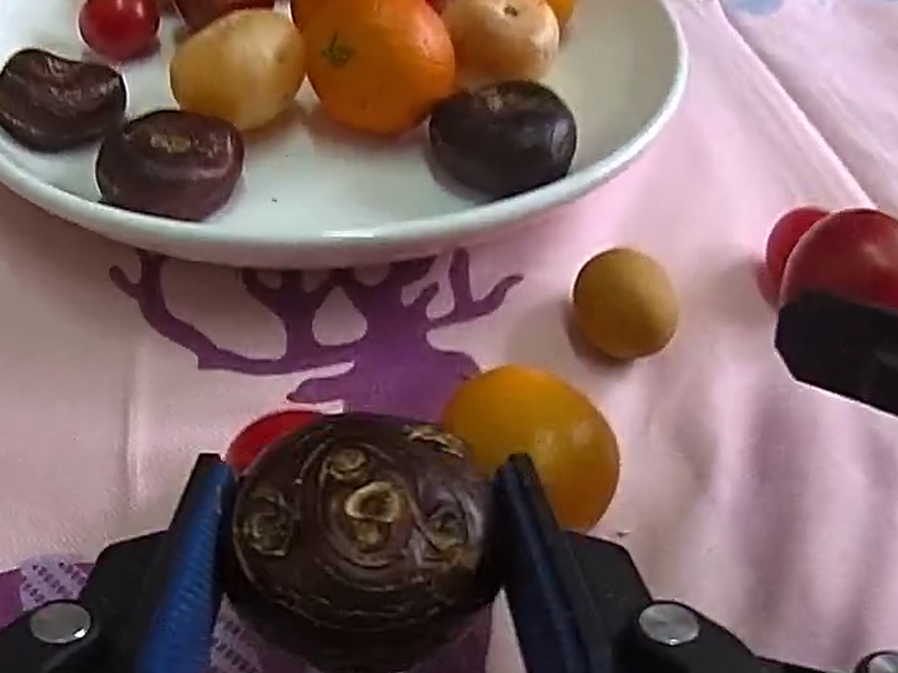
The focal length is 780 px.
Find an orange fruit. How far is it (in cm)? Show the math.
Location: (510, 408)
Edges: (462, 384), (615, 487)
Apparent size = √((615 − 462)² + (487 − 384)²) = 184 px
Real size ≈ 3.8 cm
Depth = focal length × real size ÷ apparent size = 780 × 3.8 ÷ 184 = 16.1 cm
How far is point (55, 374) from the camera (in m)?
0.19
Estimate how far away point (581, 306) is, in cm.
19.1
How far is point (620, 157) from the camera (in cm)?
19.3
